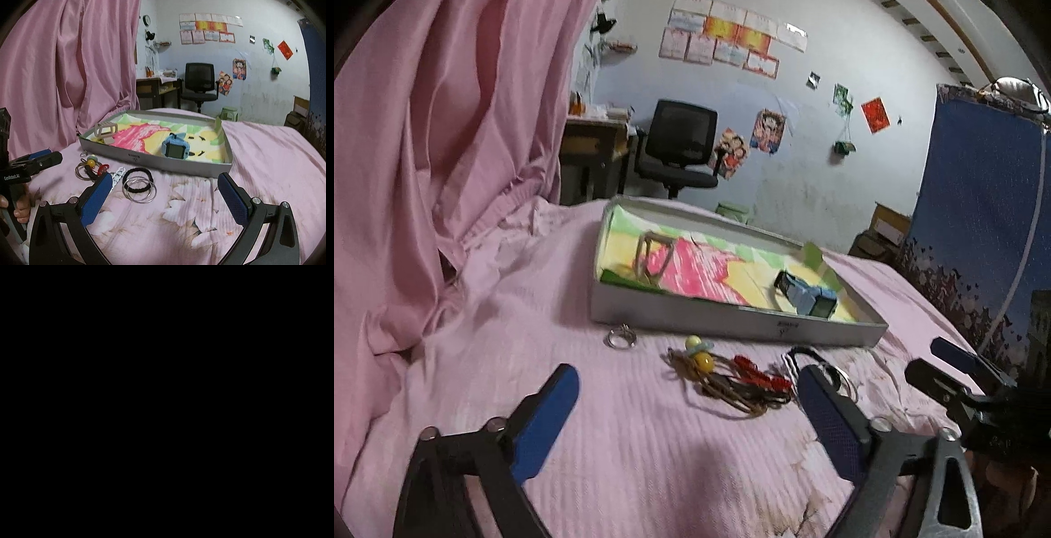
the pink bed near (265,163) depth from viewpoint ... 225mm
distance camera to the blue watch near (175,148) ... 237mm
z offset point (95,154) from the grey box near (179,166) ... 45mm
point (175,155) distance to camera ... 242mm
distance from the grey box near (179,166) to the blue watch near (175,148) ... 40mm
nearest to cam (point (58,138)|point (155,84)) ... Point (58,138)
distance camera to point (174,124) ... 421mm
